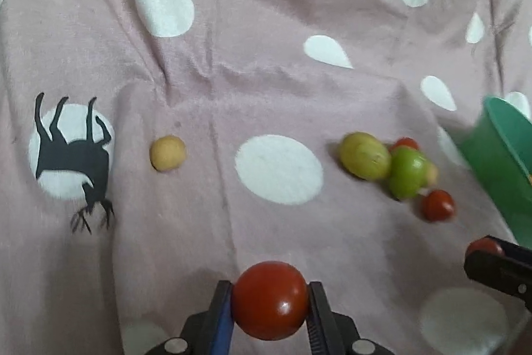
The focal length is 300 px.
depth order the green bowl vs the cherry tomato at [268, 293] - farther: green bowl
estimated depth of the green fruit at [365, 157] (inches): 8.6
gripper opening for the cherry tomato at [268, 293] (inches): 1.1
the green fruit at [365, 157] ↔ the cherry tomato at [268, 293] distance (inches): 6.1
